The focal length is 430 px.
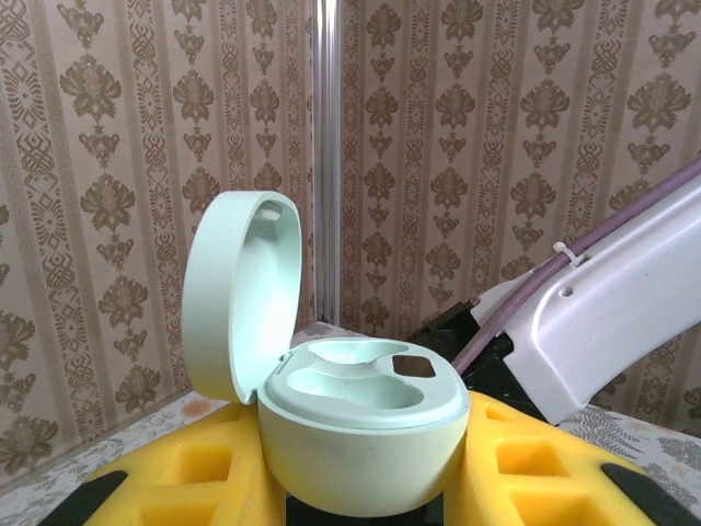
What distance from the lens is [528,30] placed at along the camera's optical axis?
62.3 centimetres

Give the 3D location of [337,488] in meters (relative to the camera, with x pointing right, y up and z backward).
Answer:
(-0.003, -0.034, -0.065)

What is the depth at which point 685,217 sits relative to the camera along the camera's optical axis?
0.187 m

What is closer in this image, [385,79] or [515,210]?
[515,210]

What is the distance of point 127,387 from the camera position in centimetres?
60.5

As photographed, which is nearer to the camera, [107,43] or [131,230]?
[107,43]

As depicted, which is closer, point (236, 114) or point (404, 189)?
point (236, 114)

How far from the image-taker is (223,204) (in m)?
0.072

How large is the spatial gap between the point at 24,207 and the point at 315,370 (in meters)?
0.531

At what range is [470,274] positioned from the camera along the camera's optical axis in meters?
0.761

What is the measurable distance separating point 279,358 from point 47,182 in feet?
1.705

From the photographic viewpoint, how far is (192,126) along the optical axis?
2.034 feet

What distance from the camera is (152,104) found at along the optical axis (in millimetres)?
566

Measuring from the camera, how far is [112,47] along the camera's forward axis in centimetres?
51.1

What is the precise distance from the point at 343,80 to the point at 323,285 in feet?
1.368

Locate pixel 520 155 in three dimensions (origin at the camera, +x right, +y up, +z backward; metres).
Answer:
(0.262, 0.171, -0.668)

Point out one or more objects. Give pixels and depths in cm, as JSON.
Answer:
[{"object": "charging case", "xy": [362, 439], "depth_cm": 6.2}]

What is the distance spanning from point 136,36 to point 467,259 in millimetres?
594
